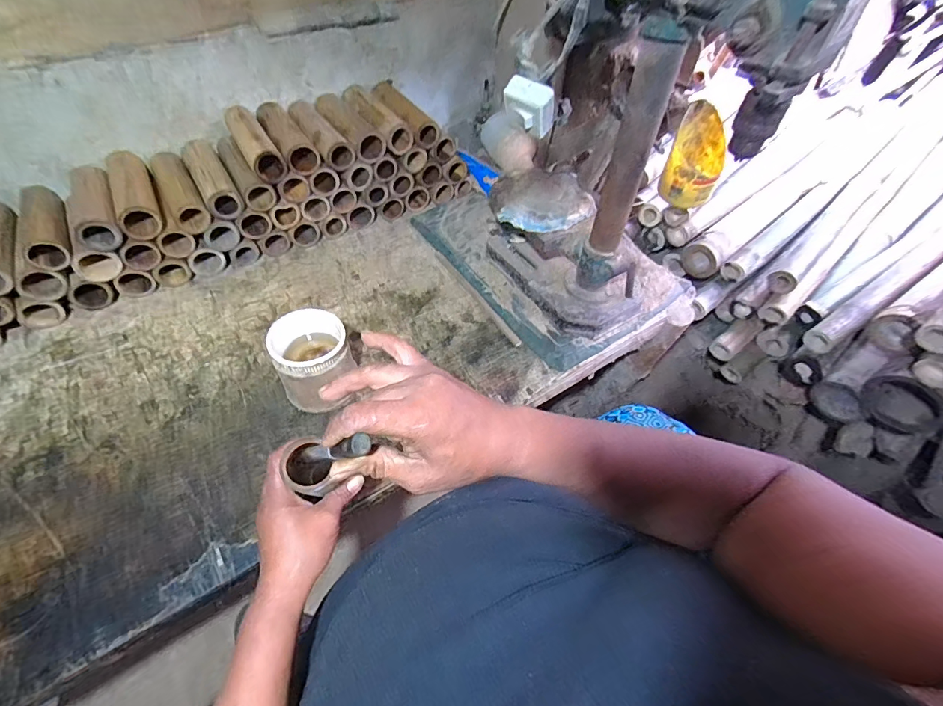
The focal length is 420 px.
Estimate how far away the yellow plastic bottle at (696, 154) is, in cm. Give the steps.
Endpoints: (713, 105), (674, 208)
Physical span ≈ 19.0 cm
Apparent span = √((713 - 674)² + (208 - 105)²) = 110 px
Depth = focal length × physical span / apparent span = 420 × 19.0 / 110 = 72.5 cm
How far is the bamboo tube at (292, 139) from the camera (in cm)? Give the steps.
Endpoints: (263, 103), (312, 173)
Physical span ≈ 14.9 cm
Apparent span = √((312 - 263)² + (173 - 103)²) = 85 px
Depth = focal length × physical span / apparent span = 420 × 14.9 / 85 = 73.6 cm
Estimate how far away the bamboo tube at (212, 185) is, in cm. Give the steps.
Endpoints: (190, 141), (234, 220)
Physical span ≈ 15.4 cm
Apparent span = √((234 - 190)² + (220 - 141)²) = 90 px
Depth = focal length × physical span / apparent span = 420 × 15.4 / 90 = 71.9 cm
